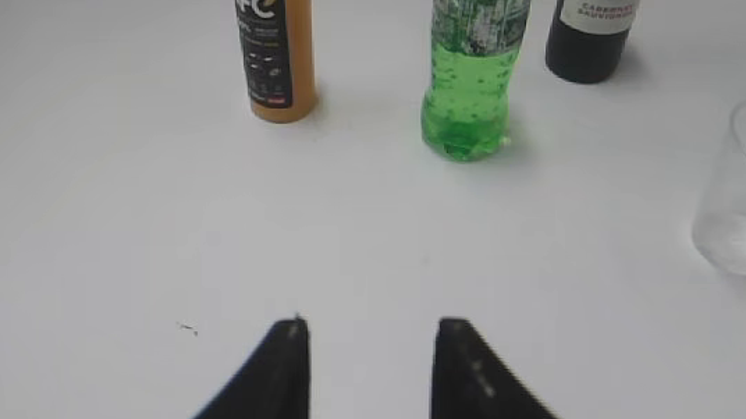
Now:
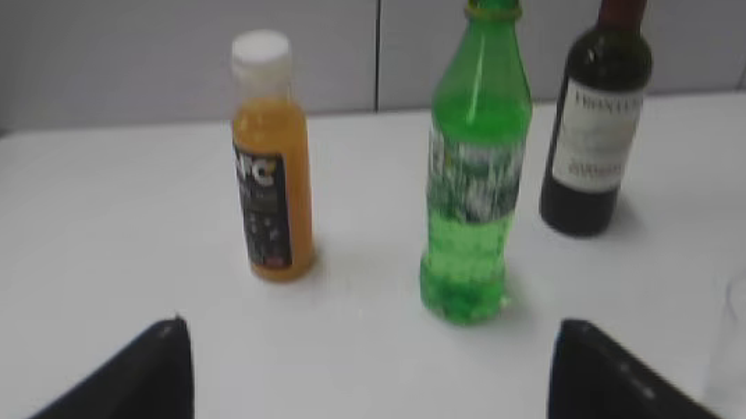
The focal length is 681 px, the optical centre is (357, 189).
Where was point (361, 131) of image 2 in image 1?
out of view
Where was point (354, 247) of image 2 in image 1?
[357, 93]
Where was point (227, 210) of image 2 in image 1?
[228, 58]
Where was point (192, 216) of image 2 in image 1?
[193, 63]
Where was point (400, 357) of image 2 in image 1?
[401, 192]
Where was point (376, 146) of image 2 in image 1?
out of view
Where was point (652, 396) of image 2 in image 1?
on the gripper
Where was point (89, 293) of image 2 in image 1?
[94, 133]
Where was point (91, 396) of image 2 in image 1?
on the gripper
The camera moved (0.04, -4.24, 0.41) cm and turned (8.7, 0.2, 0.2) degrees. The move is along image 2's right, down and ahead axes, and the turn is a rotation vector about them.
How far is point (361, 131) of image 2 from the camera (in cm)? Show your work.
In image 1: out of view, so can't triangulate
Depth by eye: about 72.5 cm
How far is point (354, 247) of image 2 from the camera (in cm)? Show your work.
In image 1: (357, 93)
Lens distortion: small
Without the rotation = (357, 93) rotated by (-8.7, -0.2, -0.2) degrees = (354, 197)
Parallax in y = 197 - 247 = -50 px
Pixels from centre = 197 - 189 = 8 px
Depth = (focal length * move down - pixels from centre * move ahead) / parallax = (681 * (-4.24) - 8 * 0.41) / (-50) = (-2887.44 - 3.28) / (-50) = -2890.72 / (-50) = 57.8 cm
